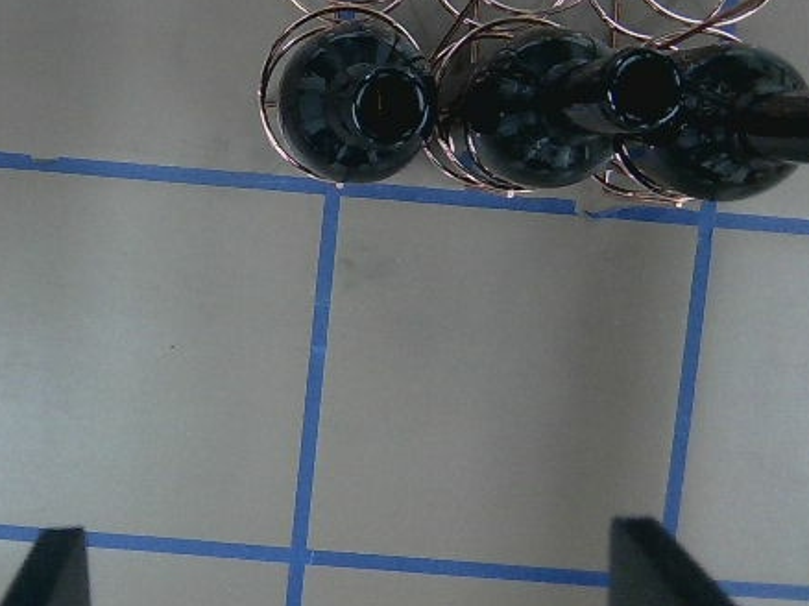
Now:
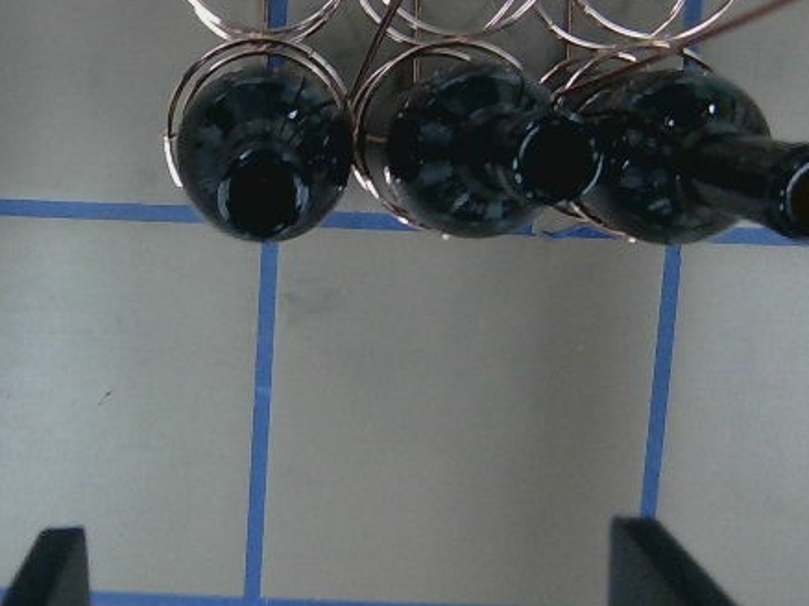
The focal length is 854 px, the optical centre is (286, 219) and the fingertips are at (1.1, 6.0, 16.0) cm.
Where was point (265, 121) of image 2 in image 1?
[365, 65]
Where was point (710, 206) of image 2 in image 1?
[763, 156]
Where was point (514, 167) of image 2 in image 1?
[608, 96]
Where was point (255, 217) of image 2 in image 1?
[380, 131]
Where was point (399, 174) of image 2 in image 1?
[479, 129]
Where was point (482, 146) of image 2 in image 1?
[562, 94]
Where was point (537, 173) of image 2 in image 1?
[627, 100]
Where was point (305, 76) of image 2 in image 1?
[396, 34]
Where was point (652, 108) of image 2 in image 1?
[707, 76]
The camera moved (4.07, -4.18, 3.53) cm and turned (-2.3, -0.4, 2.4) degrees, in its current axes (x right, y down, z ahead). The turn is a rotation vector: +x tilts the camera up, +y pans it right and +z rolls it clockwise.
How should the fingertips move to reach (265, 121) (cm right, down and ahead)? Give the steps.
In image 1: (365, 65)
Lens distortion: small
Without the rotation = (365, 65) rotated by (2.3, 0.4, -2.4) degrees = (364, 26)
Disparity in x = 364 - 265 = 99 px
Pixels from centre = 364 - 286 = 78 px
Depth = (focal length * move right - pixels from centre * move ahead) / disparity = (854 * 4.07 - 78 * 3.53) / 99 = (3475.78 - 275.34) / 99 = 3200.44 / 99 = 32.3 cm
Right of the camera = (x - centre x) * depth / focal length = (265 - 286) * 32.3 / 854 = -0.8 cm
Down from the camera = (y - centre y) * depth / focal length = (121 - 219) * 32.3 / 854 = -3.7 cm
From the fingertips = (right, down, depth) - fingertips = (-0.8, -3.7, 32.3) - (1.1, 6.0, 16.0) = (-1.9, -9.7, 16.3) cm
Between the fingers? no
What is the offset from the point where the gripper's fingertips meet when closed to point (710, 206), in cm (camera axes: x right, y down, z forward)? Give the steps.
In image 1: (763, 156)
Lens distortion: small
Without the rotation = (763, 156) rotated by (2.3, 0.4, -2.4) degrees = (769, 101)
Disparity in y = 101 - 206 = -105 px
Pixels from centre = 101 - 219 = -118 px
Depth = (focal length * move down - pixels from centre * move ahead) / disparity = (854 * (-4.18) - (-118) * 3.53) / (-105) = (-3569.72 - (-416.54)) / (-105) = -3153.18 / (-105) = 30.0 cm
Right of the camera = (x - centre x) * depth / focal length = (710 - 286) * 30.0 / 854 = 14.9 cm
Down from the camera = (y - centre y) * depth / focal length = (206 - 219) * 30.0 / 854 = -0.5 cm
From the fingertips = (right, down, depth) - fingertips = (14.9, -0.5, 30.0) - (1.1, 6.0, 16.0) = (13.8, -6.5, 14.0) cm
Between the fingers? no
